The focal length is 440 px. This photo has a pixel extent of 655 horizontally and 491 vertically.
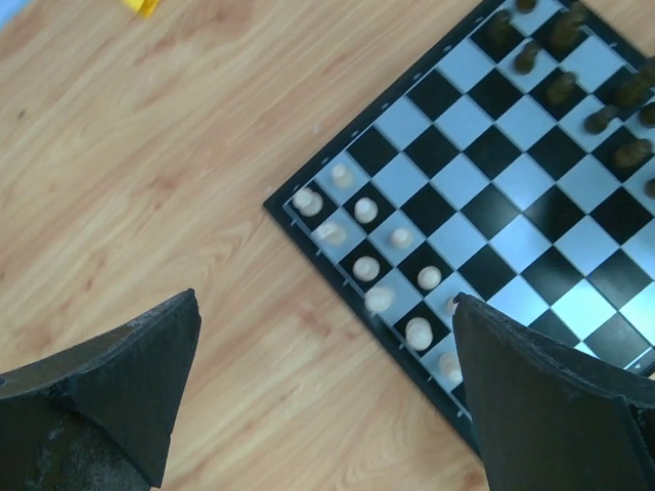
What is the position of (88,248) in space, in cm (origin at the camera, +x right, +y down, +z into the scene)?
(-21.8, 0.2, 40.3)

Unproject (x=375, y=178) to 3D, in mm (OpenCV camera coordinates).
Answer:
(37, -52, 345)

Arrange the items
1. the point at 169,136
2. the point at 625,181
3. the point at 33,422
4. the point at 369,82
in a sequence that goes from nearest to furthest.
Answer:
the point at 33,422 → the point at 625,181 → the point at 369,82 → the point at 169,136

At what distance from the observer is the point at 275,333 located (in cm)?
36.6

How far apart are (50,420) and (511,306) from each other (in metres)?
0.307

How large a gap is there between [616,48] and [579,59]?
1.03 inches

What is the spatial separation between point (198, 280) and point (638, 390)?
0.350m

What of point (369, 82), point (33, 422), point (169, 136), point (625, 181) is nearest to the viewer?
point (33, 422)

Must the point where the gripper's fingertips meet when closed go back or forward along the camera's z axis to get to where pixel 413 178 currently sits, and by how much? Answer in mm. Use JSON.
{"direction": "forward", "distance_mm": 190}

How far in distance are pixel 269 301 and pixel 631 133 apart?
30.0 centimetres

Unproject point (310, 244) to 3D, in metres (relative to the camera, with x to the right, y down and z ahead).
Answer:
(-0.013, 0.000, 0.350)

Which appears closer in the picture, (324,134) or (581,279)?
(581,279)

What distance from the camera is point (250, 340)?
37.0cm

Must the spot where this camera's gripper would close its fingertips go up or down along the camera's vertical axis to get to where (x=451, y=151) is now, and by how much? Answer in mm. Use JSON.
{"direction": "up", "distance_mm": 90}

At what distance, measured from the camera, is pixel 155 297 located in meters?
0.388

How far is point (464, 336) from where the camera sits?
0.136 metres

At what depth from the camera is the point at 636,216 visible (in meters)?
0.309

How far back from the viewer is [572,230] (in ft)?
1.036

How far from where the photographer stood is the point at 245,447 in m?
0.364

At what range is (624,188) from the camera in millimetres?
312

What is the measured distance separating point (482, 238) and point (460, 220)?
0.070 feet

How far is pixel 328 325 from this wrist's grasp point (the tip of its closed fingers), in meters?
0.215

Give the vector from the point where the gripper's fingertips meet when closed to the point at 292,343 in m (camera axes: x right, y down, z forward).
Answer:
(-0.029, 0.061, 0.214)

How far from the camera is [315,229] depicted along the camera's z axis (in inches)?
13.73

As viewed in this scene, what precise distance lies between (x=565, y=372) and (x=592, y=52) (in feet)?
1.080

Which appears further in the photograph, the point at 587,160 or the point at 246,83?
the point at 246,83

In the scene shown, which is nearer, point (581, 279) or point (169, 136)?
point (581, 279)
